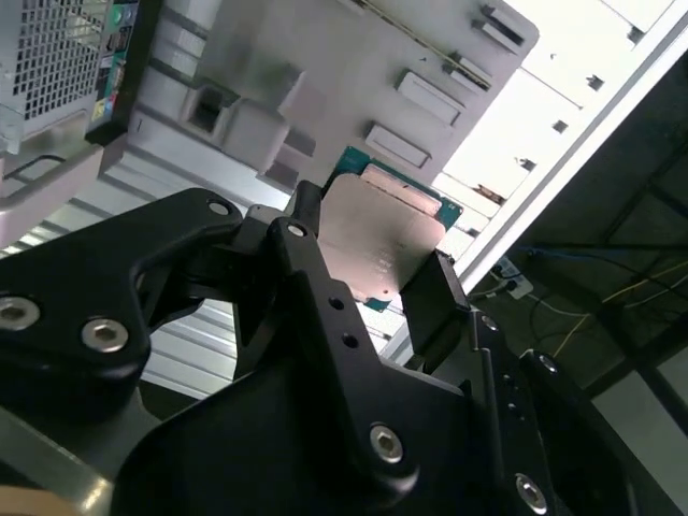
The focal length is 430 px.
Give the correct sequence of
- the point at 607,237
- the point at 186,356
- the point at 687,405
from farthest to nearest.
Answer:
the point at 607,237 > the point at 687,405 > the point at 186,356

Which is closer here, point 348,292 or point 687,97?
point 348,292

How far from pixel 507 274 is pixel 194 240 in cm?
142.8

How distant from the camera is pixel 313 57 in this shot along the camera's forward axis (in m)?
0.328

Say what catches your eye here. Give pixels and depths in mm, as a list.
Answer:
- cpu (383,230): 147 mm

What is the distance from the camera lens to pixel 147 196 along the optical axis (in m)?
0.401

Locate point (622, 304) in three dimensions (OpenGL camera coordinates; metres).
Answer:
(0.976, -0.174, -1.467)

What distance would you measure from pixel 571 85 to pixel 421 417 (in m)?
0.355

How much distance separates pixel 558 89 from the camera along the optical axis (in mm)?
345

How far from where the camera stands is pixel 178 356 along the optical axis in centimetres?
51.8

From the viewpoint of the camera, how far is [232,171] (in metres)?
0.386

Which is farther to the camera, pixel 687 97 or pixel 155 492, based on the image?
pixel 687 97

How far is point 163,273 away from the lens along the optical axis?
0.297ft

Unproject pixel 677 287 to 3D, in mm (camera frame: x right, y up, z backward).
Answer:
(1135, -111, -1423)

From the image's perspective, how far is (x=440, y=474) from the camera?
0.071 m

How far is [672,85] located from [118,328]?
1.434m

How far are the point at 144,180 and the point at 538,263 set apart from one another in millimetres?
1282

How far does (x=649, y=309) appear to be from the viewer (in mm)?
1477
